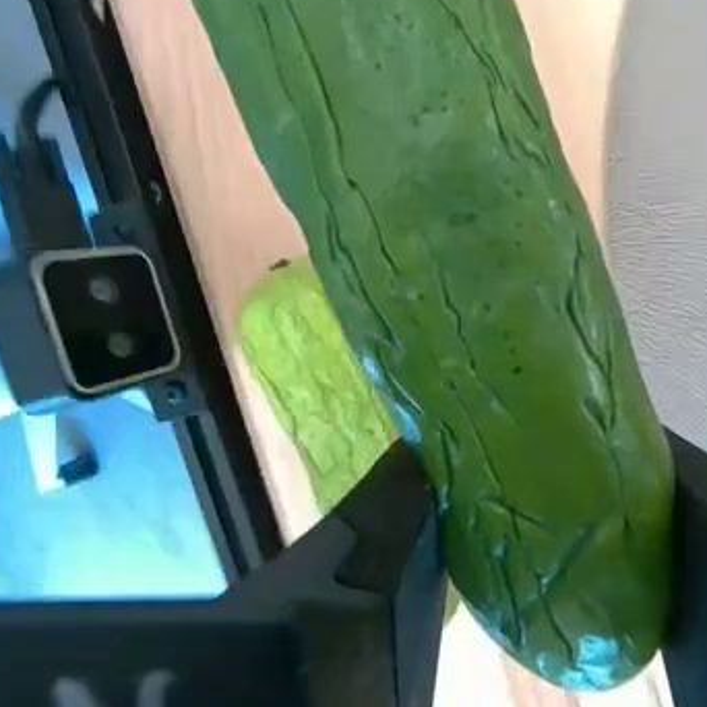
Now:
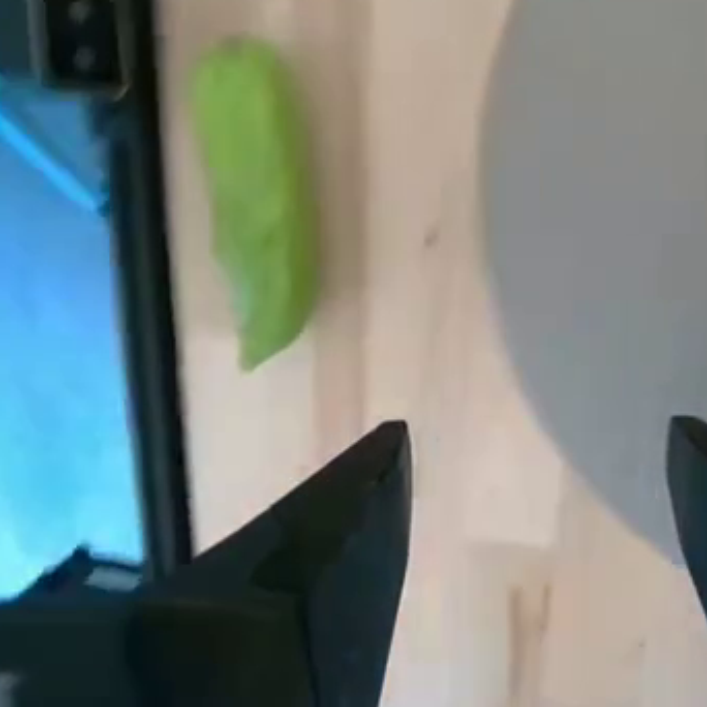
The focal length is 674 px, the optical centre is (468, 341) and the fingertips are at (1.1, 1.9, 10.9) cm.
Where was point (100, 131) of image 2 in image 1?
[163, 411]
